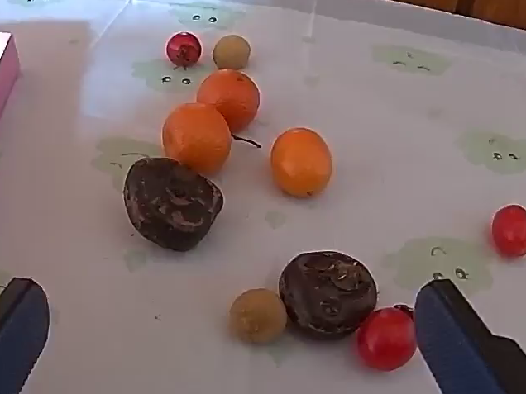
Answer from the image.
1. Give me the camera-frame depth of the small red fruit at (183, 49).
36.4cm from the camera.
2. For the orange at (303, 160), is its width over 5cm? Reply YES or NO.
NO
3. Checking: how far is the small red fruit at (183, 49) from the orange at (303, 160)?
Close to 14.0cm.
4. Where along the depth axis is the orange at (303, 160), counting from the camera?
About 27.4cm.
